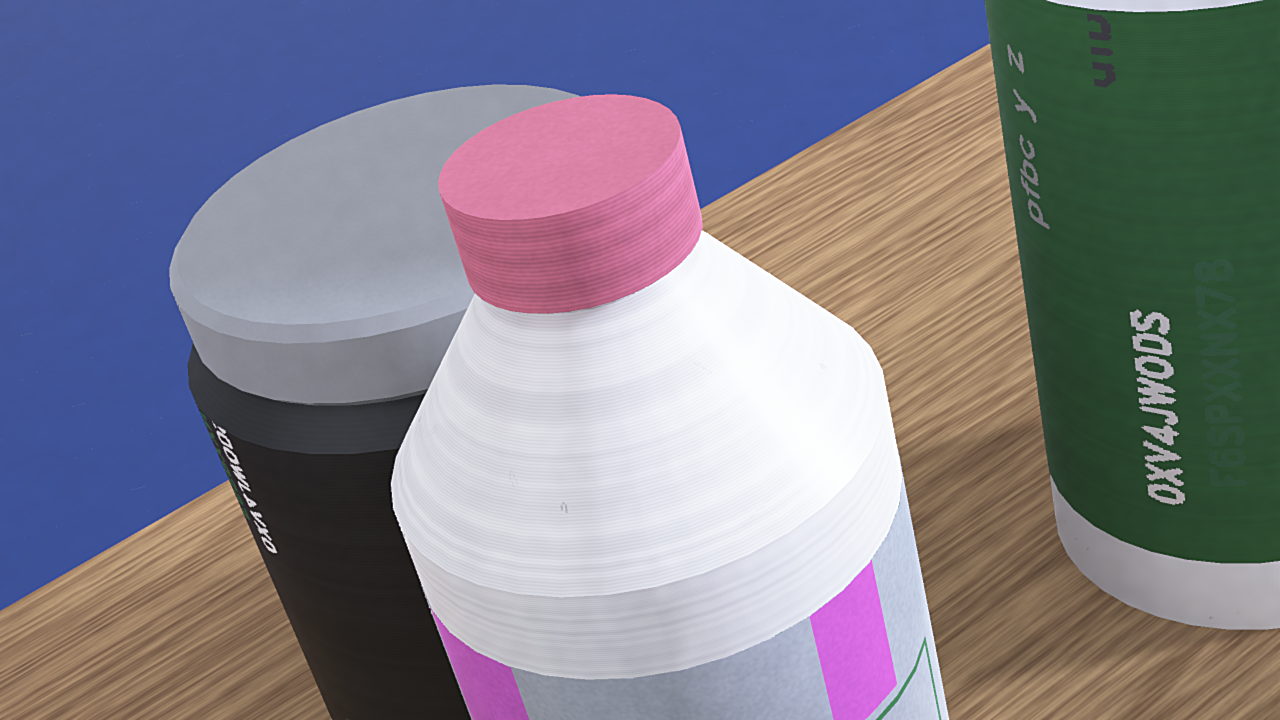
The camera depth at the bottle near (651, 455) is 0.228 meters.
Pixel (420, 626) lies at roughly 0.308 meters from the camera.
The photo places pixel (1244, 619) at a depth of 0.329 meters.
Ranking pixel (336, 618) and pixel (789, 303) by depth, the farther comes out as pixel (336, 618).
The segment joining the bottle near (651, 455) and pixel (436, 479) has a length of 0.030 meters.
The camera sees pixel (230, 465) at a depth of 0.311 meters.
